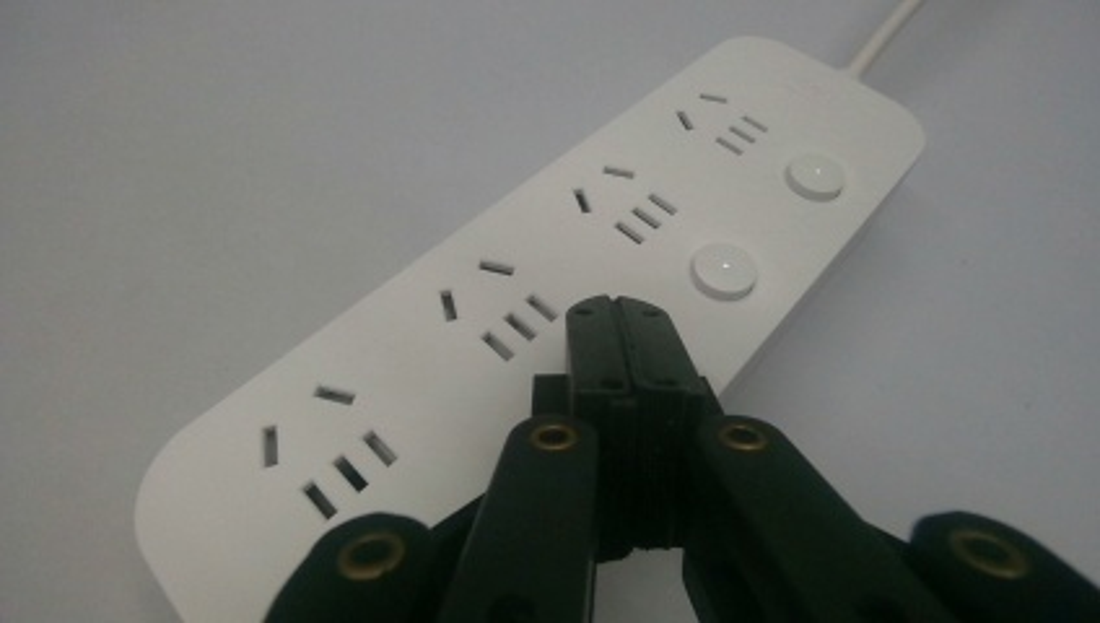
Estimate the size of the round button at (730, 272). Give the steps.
True size ≈ 1.4 cm
Opposite edges: (693, 272), (756, 272)
Size in the image = 756 − 693 = 63 px
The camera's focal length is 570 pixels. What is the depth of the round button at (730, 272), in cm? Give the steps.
Depth = focal length × true size ÷ size in the image = 570 × 1.4 ÷ 63 = 12.7 cm
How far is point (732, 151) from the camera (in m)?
0.15
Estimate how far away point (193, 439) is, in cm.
10.3
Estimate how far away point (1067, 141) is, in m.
0.21
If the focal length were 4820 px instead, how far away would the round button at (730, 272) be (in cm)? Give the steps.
Depth = focal length × true size ÷ size in the image = 4820 × 1.4 ÷ 63 = 107.1 cm
